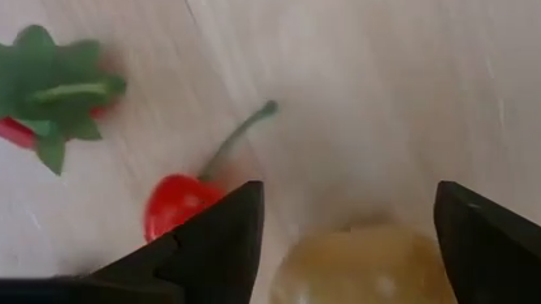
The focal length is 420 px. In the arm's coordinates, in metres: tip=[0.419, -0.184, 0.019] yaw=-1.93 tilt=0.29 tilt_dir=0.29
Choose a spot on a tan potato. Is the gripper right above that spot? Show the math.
Tan potato: pixel (363, 295)
Where the gripper would land: (357, 185)
Offset right in the picture ~ 0.003 m
Offset up in the picture ~ -0.028 m
Picture right, in the arm's axes = (cos(yaw), sin(yaw)) = (cos(-1.93), sin(-1.93)) = (-0.352, -0.936)
Picture up, in the arm's axes = (-sin(yaw), cos(yaw)) = (0.936, -0.352)
Move = offset right * picture right + offset up * picture up = 0.003 * (-0.352, -0.936) + (-0.028) * (0.936, -0.352) = (-0.027, 0.007) m
Target = tip + move = (0.419, -0.184) + (-0.027, 0.007) = (0.392, -0.177) m
Length of the move = sqrt((-0.027)**2 + 0.007**2) = 0.028 m
Lined up (within 0.02 m)? 0.028 >= 0.02, so no
